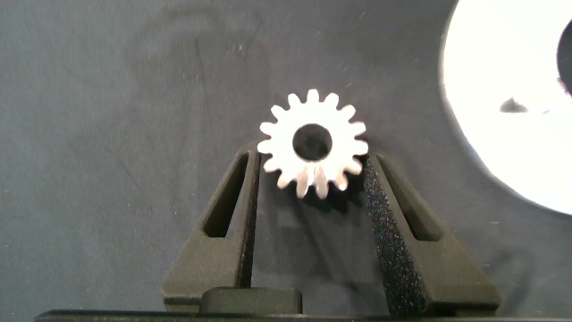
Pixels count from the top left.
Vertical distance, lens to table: 5 inches
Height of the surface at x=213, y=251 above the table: 3 inches
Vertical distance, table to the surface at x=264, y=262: 0 inches
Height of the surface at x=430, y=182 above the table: 0 inches
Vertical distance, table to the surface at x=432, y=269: 3 inches
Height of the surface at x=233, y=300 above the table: 3 inches
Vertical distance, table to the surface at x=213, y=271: 3 inches
